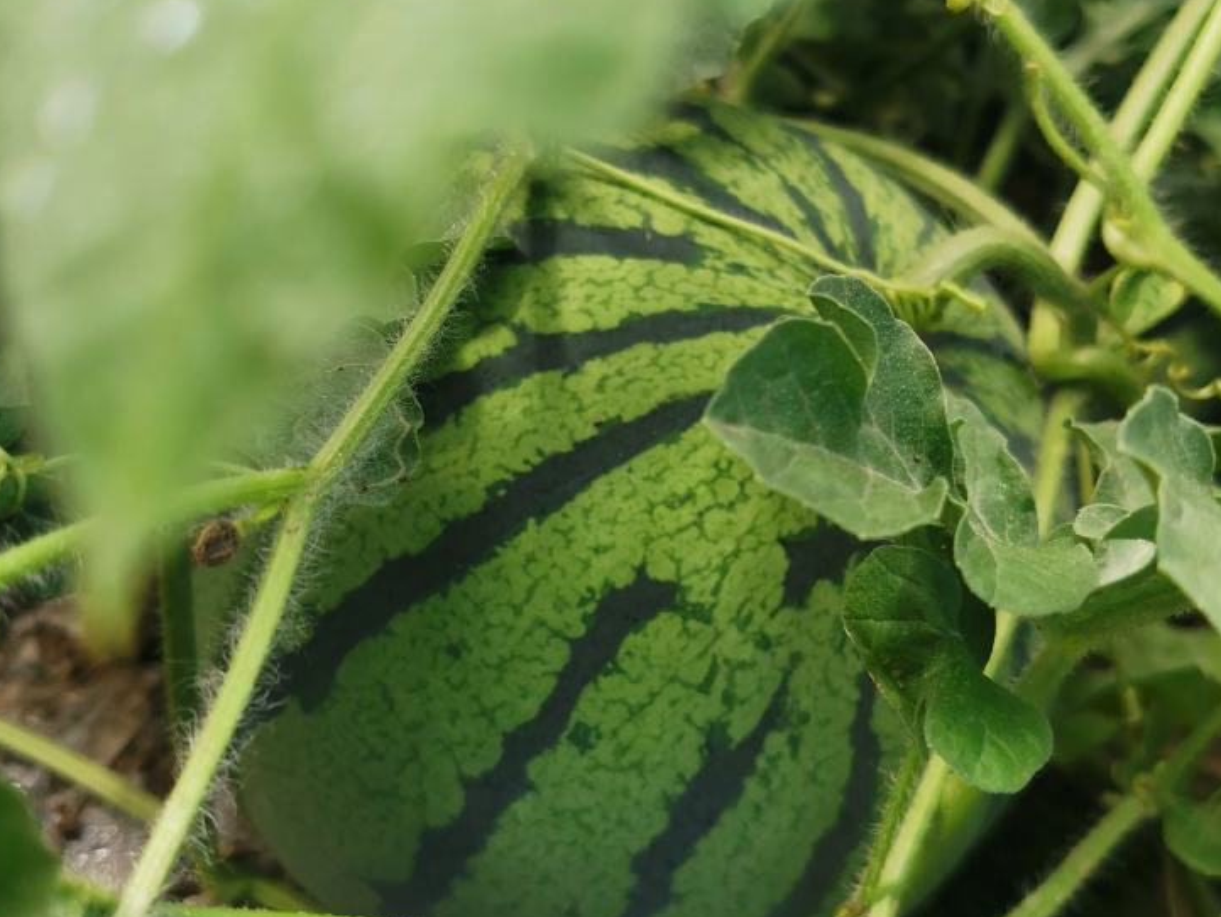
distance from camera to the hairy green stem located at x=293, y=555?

around 55.6 cm

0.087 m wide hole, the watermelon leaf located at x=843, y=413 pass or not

yes

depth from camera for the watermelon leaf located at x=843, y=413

around 55.5 cm

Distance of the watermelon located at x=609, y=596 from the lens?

around 65.6 cm

